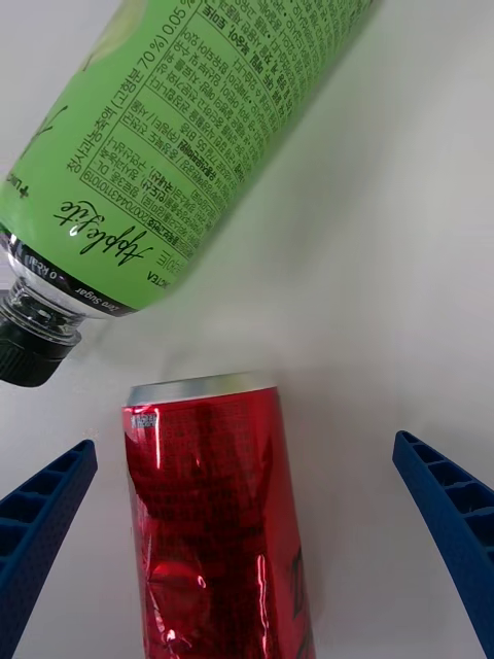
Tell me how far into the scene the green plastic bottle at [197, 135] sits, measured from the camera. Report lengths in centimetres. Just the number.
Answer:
11.7
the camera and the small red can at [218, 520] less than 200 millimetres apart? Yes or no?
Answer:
yes
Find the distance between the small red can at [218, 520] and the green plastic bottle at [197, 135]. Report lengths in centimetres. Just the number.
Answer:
10.9
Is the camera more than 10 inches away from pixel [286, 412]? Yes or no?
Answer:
no
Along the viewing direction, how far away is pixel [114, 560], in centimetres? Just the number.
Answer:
16.9
